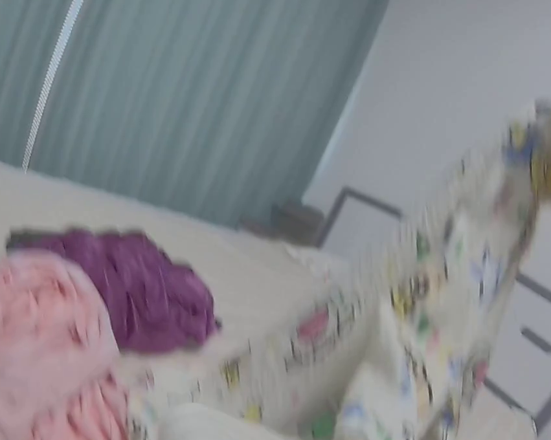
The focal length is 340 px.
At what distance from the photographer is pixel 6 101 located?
3.569 feet

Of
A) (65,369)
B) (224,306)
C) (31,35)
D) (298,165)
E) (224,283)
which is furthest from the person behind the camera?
(298,165)

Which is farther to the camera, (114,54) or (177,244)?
(114,54)

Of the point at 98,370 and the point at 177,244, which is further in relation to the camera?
the point at 177,244

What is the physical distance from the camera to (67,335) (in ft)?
0.694

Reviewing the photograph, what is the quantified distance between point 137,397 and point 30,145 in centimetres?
143.4

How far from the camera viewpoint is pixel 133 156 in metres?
1.525

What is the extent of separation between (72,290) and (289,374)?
187 mm

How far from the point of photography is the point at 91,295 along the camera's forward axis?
256mm

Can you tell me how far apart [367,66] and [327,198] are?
920mm

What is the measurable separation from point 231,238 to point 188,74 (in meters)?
0.831

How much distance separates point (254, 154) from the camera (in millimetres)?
1964

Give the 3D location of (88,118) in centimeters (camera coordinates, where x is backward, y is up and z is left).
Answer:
(-133.8, 48.7, 79.4)

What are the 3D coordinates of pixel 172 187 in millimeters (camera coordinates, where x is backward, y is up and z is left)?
(-1708, 178, 524)

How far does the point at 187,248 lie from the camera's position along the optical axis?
0.952 meters

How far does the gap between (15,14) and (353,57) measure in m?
1.872

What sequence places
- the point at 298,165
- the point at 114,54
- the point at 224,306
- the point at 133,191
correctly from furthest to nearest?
the point at 298,165 → the point at 133,191 → the point at 114,54 → the point at 224,306

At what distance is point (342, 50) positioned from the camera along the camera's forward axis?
2088 millimetres

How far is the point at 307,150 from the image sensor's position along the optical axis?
2202 mm

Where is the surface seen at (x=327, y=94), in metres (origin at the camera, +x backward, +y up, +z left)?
(-2.137, 0.779, -0.339)

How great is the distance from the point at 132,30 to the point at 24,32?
1.512 feet

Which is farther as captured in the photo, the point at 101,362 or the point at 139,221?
the point at 139,221

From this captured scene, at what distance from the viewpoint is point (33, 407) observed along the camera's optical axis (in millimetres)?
156
